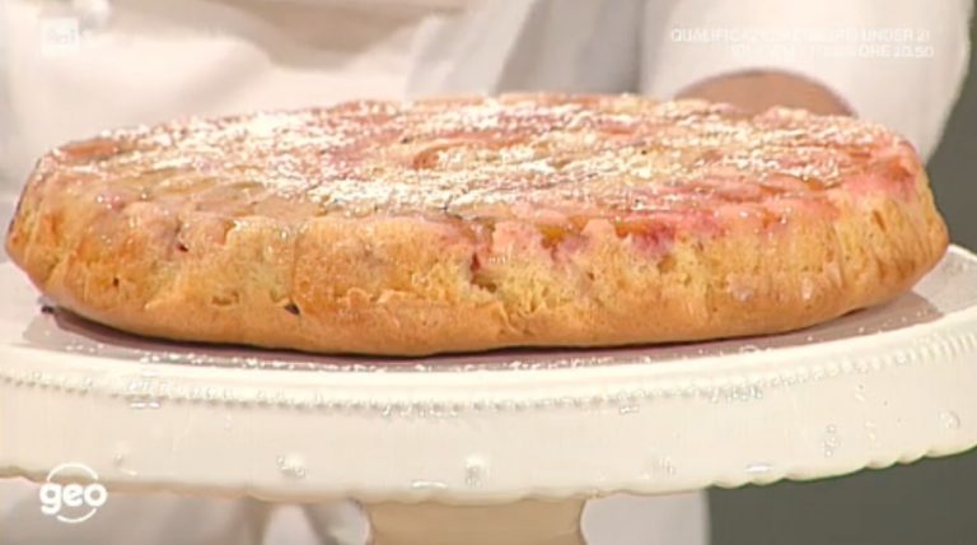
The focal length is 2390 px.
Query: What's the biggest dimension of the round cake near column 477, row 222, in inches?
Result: About 10.2 in.
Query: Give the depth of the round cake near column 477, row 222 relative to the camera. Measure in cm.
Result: Roughly 64.6 cm from the viewpoint.
